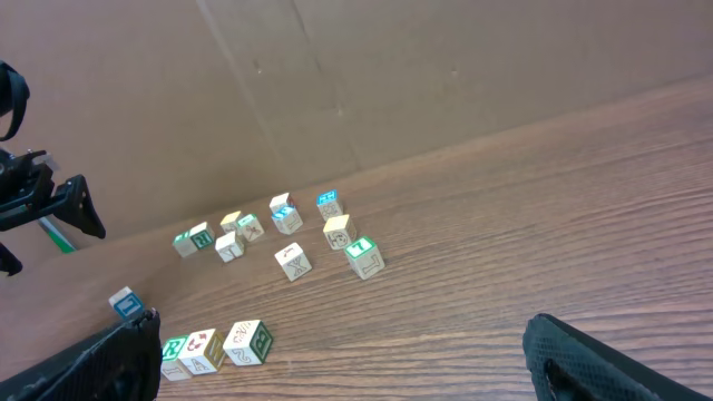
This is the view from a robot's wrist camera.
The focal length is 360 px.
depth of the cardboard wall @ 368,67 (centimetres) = 55.5
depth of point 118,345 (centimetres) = 7.7
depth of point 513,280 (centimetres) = 31.8
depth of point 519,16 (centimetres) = 48.7
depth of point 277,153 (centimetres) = 66.2
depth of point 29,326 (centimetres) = 61.6
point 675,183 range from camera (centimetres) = 34.2
